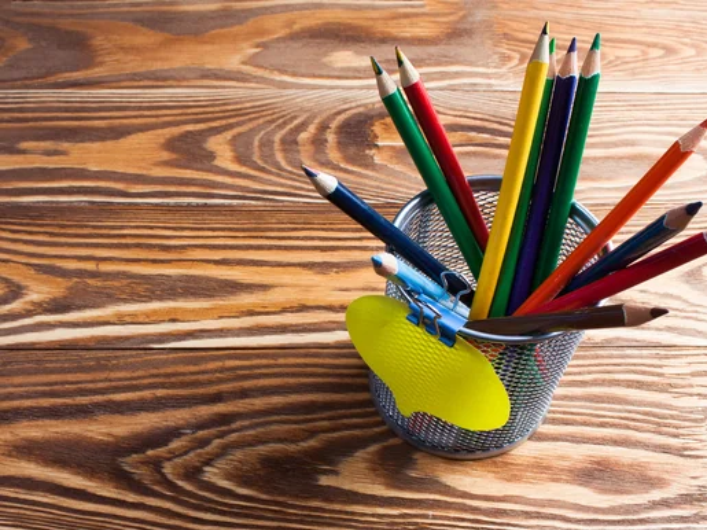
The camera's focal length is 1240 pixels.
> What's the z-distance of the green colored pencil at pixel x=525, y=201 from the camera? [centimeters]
43
